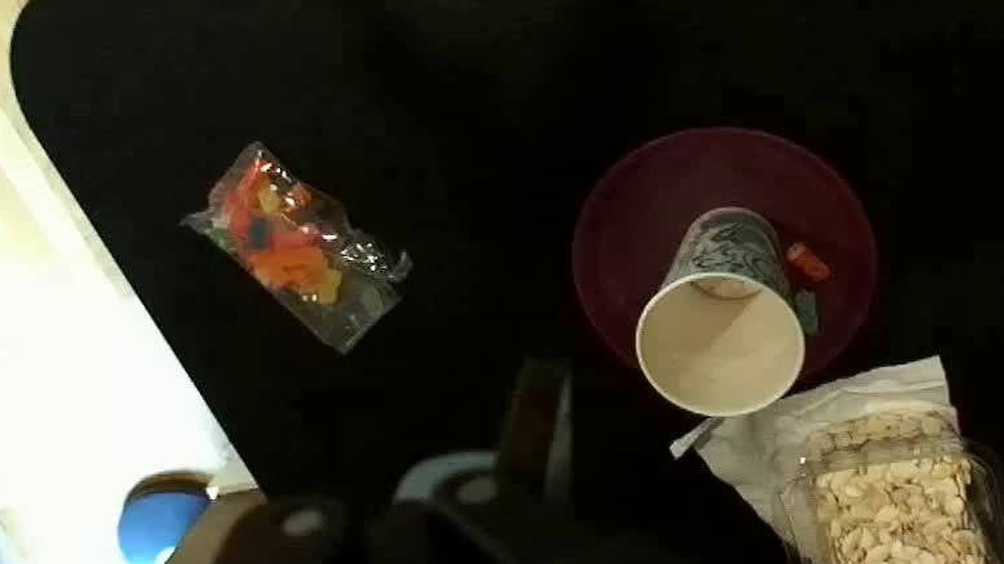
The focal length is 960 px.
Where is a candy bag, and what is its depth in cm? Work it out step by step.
Location: (288, 241)
Edges: (221, 177), (384, 314)
Size in pixels = sqrt((384 - 221)^2 + (314 - 177)^2) = 213 px
True size: about 13.4 cm
Depth = focal length * true size / size in pixels = 960 * 13.4 / 213 = 60.4 cm
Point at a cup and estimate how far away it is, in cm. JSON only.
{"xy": [727, 321], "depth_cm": 59.1}
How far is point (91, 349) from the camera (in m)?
1.770
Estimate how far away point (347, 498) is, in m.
0.743
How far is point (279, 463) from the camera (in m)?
0.737
